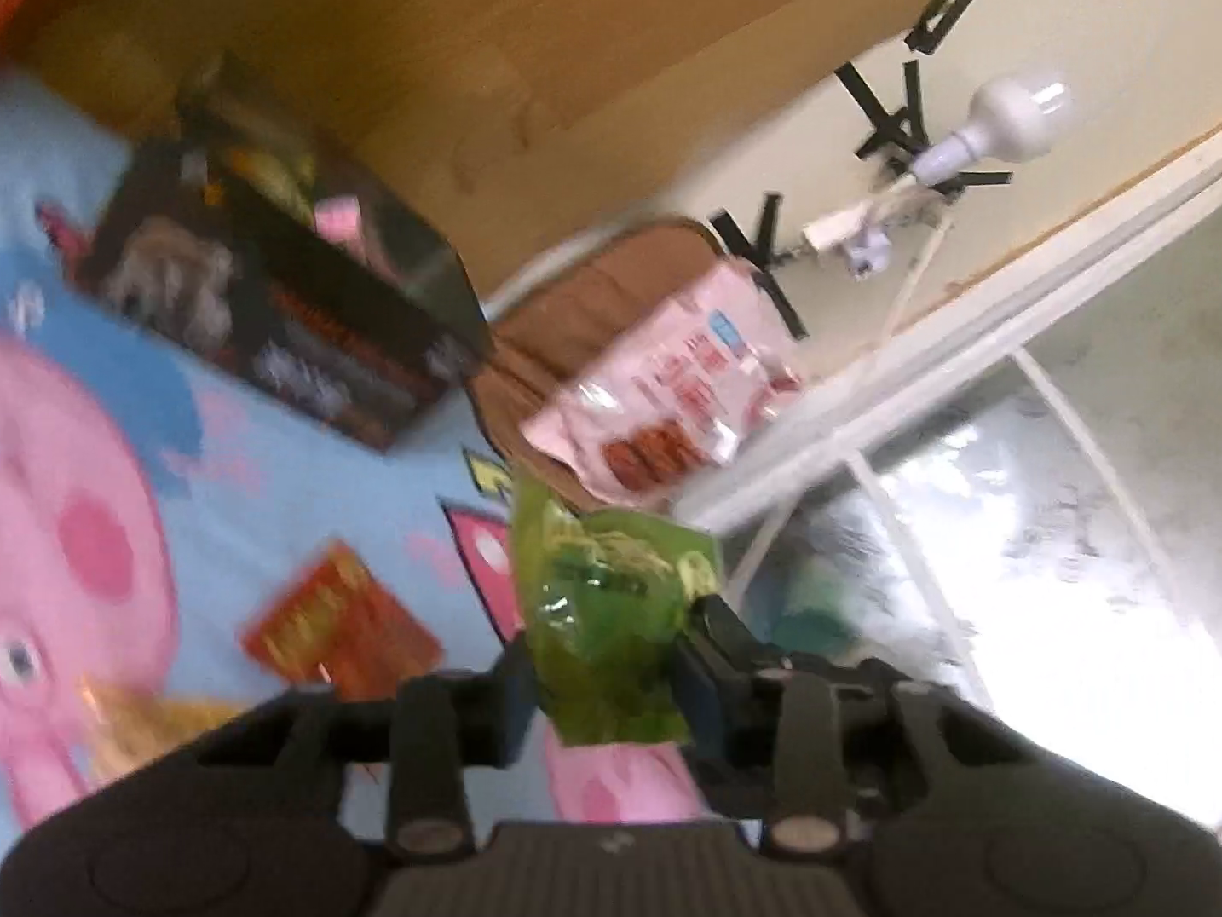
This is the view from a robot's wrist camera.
If the photo is trimmed a little at a time from the bottom, which of the red-orange snack packet @ (337, 629) or the pink biscuit packet @ (688, 383) gets cut off first?
=> The red-orange snack packet
Which border of the image, right or left, is farther from the dark snack box @ (356, 325)?
=> Right
Is it true or false that the pink biscuit packet @ (688, 383) lies on the side of the red-orange snack packet @ (337, 629) opposite the right?
=> False
If a radar at the camera scanned the scene, which of the pink biscuit packet @ (688, 383) or the red-orange snack packet @ (337, 629) would give the longer echo delay?
=> The pink biscuit packet
Sorting by position in the frame with the lowest in the image listed first, which of the pink biscuit packet @ (688, 383) or the red-orange snack packet @ (337, 629) comes first?
=> The red-orange snack packet
To keep the pink biscuit packet @ (688, 383) from colliding with the red-orange snack packet @ (337, 629), which sideways direction in the image should it not be moved, right or left?
=> Left
